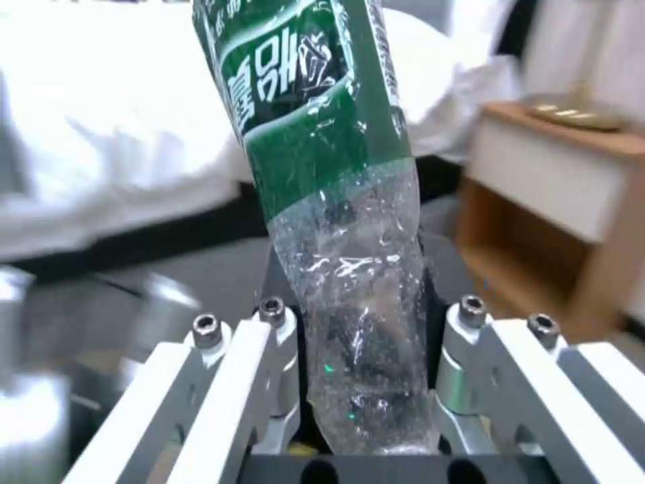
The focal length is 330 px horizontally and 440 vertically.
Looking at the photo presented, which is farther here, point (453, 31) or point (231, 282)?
point (453, 31)

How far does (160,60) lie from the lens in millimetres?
627

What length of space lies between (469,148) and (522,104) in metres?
0.174

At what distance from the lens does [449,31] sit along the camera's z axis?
1.006 metres

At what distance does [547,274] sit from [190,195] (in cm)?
108.8

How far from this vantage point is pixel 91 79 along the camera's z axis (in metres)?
0.568

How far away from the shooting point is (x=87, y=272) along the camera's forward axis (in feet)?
2.299

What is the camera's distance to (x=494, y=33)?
1.037m

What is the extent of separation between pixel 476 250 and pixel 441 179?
0.242 m

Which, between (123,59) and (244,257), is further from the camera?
(244,257)

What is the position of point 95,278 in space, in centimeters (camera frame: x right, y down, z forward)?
(-49.6, 6.1, 71.2)

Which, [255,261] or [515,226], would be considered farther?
[515,226]

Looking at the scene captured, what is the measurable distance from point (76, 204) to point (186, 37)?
0.320 metres

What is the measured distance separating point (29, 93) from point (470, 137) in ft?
3.603

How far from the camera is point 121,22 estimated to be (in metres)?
0.646

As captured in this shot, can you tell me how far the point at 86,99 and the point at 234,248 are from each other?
0.378m

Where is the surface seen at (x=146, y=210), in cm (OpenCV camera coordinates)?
(-35.8, -4.8, 66.3)

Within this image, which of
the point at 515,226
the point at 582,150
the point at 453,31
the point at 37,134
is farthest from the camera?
the point at 515,226

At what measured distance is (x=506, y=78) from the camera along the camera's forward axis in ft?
3.728

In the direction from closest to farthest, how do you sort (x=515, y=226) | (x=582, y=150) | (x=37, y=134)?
(x=37, y=134)
(x=582, y=150)
(x=515, y=226)

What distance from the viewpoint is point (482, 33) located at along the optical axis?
1.015 m

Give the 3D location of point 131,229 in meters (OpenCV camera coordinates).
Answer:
(-0.408, -0.019, 0.696)

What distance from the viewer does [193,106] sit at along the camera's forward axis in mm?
635
